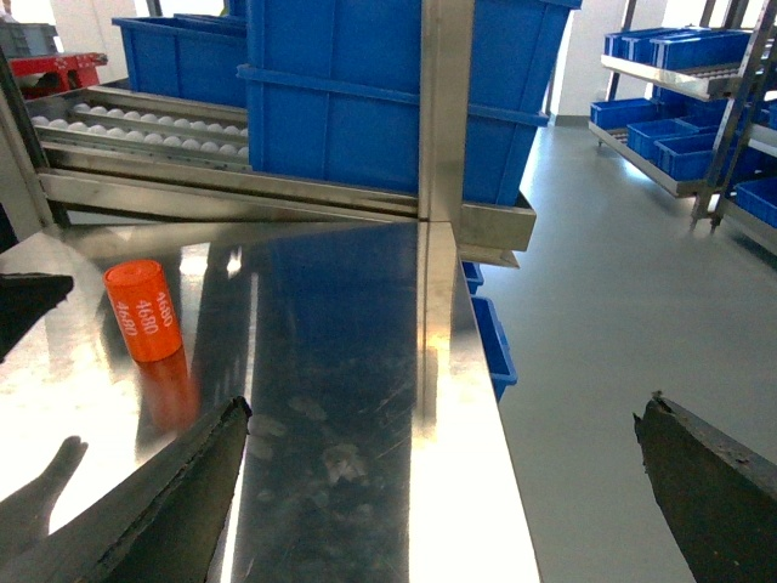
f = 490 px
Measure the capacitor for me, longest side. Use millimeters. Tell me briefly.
Around 93 millimetres long.

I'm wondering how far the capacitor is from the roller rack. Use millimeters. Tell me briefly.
About 781 millimetres.

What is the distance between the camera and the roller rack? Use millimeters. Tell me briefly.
It's about 1029 millimetres away.

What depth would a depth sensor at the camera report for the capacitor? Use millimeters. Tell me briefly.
Roughly 421 millimetres.

